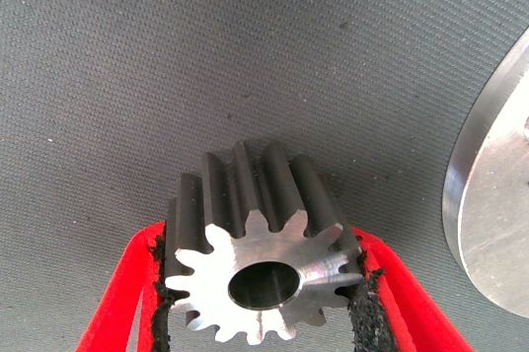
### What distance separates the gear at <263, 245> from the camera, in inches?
Approximately 2.8 in.

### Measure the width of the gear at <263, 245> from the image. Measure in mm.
37 mm wide.

